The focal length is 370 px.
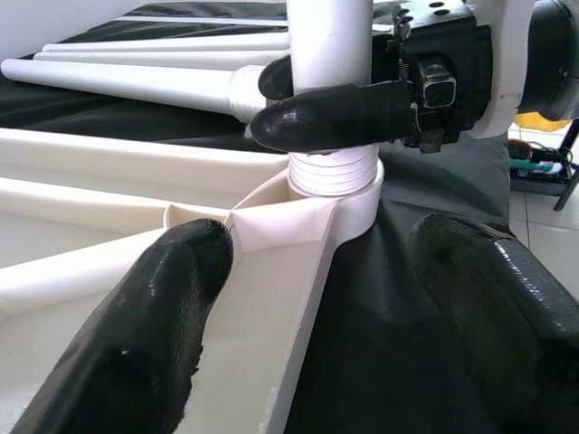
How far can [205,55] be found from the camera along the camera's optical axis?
1.204 feet

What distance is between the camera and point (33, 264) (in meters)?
0.188

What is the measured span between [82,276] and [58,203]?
0.227 ft

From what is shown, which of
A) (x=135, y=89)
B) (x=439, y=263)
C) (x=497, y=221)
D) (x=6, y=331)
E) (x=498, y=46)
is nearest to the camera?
(x=439, y=263)

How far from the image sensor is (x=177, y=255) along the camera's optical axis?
0.243ft

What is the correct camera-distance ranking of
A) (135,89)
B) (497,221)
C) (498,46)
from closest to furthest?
(498,46)
(497,221)
(135,89)

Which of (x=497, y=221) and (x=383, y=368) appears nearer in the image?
(x=383, y=368)

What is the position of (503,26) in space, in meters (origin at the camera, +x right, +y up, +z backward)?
(0.075, 0.068, -0.134)

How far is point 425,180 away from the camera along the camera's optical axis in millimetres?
263

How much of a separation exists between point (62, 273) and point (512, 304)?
0.634 ft

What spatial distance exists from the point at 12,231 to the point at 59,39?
0.478 metres

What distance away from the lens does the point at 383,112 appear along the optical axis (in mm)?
147

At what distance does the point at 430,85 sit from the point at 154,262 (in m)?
0.116

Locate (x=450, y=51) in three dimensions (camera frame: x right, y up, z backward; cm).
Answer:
(5.9, 6.2, -14.1)

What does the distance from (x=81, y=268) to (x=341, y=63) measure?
0.506 ft

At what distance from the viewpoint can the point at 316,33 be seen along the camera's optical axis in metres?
0.148

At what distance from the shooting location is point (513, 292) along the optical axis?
6.4 centimetres

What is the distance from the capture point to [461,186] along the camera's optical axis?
25.5cm

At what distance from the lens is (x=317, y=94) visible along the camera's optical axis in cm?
15.2

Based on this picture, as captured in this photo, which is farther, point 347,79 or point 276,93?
point 276,93

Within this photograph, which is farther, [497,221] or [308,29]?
[497,221]

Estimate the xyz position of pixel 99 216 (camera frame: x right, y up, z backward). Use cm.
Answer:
(-11.4, -0.1, -21.5)

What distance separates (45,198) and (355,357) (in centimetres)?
20.5
